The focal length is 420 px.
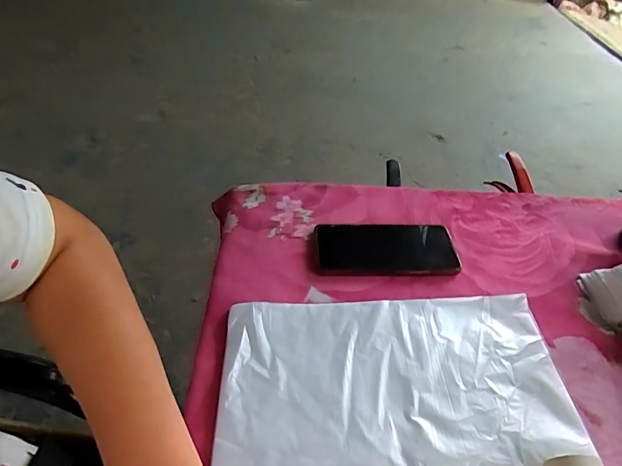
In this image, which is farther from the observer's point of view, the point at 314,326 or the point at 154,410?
the point at 314,326

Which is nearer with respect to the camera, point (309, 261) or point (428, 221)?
point (309, 261)

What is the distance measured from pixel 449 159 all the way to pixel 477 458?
61.38 inches

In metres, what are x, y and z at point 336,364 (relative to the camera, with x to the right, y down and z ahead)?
(0.023, 0.121, 0.388)

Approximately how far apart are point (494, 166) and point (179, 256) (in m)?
1.280

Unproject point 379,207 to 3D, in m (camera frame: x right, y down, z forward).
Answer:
(0.089, -0.033, 0.554)

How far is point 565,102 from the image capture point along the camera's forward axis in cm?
180.3

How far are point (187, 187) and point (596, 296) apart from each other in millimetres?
1240

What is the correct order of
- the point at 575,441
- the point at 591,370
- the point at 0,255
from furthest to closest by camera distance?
the point at 591,370, the point at 575,441, the point at 0,255

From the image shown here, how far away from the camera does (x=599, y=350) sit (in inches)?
16.38

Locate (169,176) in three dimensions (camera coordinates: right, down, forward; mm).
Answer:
(-474, -189, 1414)

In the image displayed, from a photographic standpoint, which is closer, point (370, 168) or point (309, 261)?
point (309, 261)

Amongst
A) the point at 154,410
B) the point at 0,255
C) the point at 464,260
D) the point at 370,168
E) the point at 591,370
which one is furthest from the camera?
the point at 370,168

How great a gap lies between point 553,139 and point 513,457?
5.540 feet

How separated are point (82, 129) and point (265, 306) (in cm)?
128.8

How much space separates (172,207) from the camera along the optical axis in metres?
1.411

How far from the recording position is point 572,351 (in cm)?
41.2

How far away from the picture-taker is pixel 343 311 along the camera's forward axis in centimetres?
43.0

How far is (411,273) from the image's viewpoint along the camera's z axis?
1.544 ft

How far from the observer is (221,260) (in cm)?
48.9

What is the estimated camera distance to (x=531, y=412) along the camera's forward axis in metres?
0.361

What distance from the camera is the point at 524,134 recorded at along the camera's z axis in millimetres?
1714

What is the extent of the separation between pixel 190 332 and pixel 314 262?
673mm
